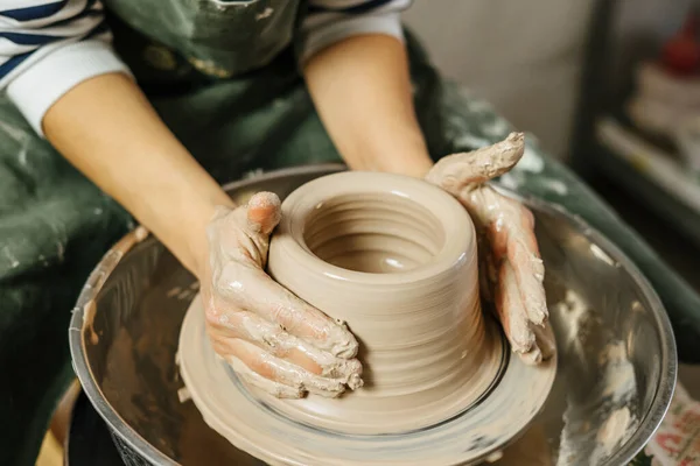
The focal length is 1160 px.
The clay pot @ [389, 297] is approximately 7.0 inches in width.
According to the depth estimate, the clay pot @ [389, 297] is 31.0 inches from the camera.
